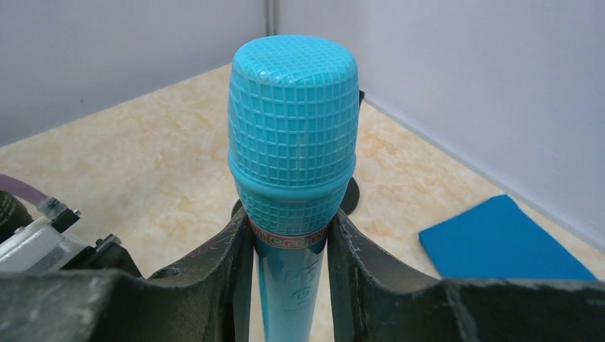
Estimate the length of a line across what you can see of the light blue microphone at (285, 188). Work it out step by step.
Real size ~ 3.6 cm
Edges: (237, 188), (346, 188)
Size in pixels = 346 - 237 = 109 px
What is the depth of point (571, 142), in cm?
48.9
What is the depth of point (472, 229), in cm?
48.3
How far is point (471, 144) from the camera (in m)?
0.615
